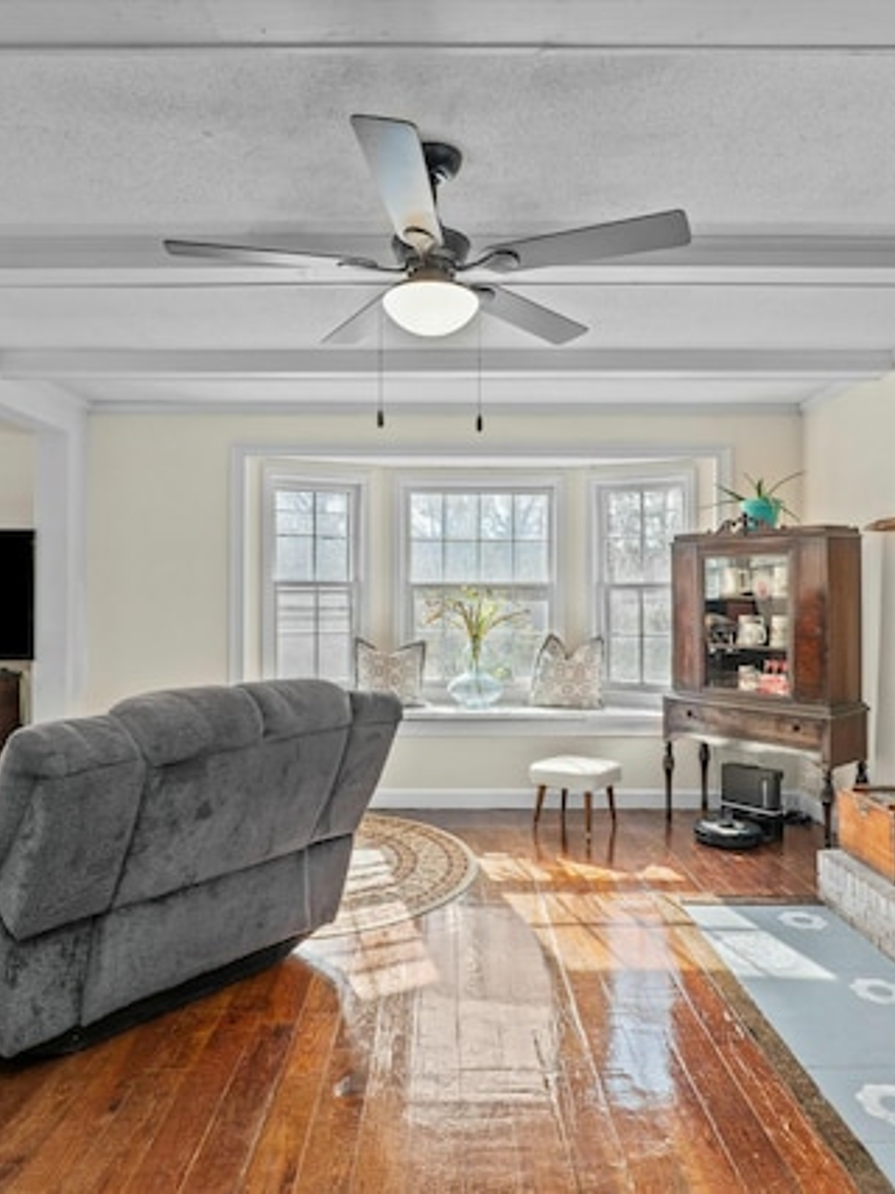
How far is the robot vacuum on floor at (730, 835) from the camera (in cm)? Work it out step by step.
Endpoints: (694, 827), (767, 840)
True size ≈ 37.9 cm
Size in pixels = √((767 - 694)² + (840 - 827)²) = 74 px
Focal length ≈ 870 px
Distance = focal length × true size / size in pixels = 870 × 37.9 / 74 = 445.6 cm
